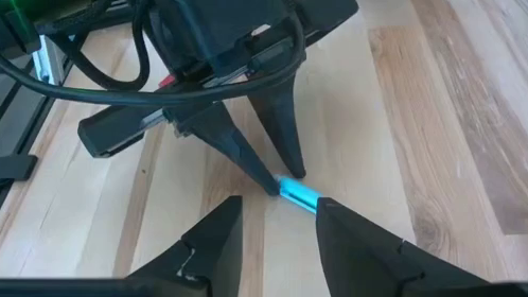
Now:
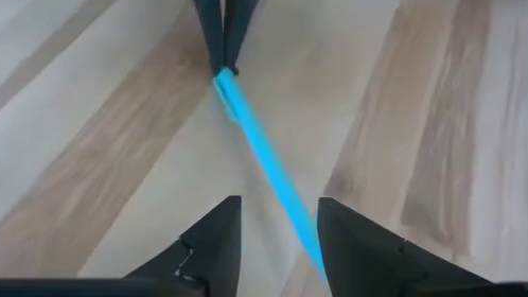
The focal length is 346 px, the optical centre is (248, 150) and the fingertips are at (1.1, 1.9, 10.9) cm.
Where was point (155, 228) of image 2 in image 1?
out of view
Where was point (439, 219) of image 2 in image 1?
out of view
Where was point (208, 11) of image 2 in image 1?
[243, 155]
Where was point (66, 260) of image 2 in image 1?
out of view
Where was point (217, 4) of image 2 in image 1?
[247, 145]
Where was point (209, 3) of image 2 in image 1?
[241, 149]
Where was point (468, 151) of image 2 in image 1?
[516, 129]
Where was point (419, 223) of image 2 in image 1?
[522, 224]
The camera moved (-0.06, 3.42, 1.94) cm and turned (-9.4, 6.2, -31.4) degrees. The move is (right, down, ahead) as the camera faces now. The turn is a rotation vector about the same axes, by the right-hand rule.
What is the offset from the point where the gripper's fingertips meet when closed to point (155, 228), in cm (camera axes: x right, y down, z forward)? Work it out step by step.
Match in image 1: out of view, so can't triangulate
Depth by eye: about 16.9 cm
Right of the camera = (x - centre x) * depth / focal length = (155 - 248) * 16.9 / 346 = -4.5 cm
Down from the camera = (y - centre y) * depth / focal length = (228 - 150) * 16.9 / 346 = 3.8 cm
Offset = (right, down, depth) - fingertips = (-4.5, 3.8, 16.9) - (1.1, 1.9, 10.9) = (-5.6, 1.9, 6.0) cm
Between the fingers? no
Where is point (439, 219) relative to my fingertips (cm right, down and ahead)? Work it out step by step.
Match in image 1: out of view, so can't triangulate
Depth by eye: about 19.0 cm
Right of the camera = (x - centre x) * depth / focal length = (439 - 248) * 19.0 / 346 = 10.5 cm
Down from the camera = (y - centre y) * depth / focal length = (219 - 150) * 19.0 / 346 = 3.8 cm
Offset = (right, down, depth) - fingertips = (10.5, 3.8, 19.0) - (1.1, 1.9, 10.9) = (9.4, 1.9, 8.1) cm
Between the fingers? no
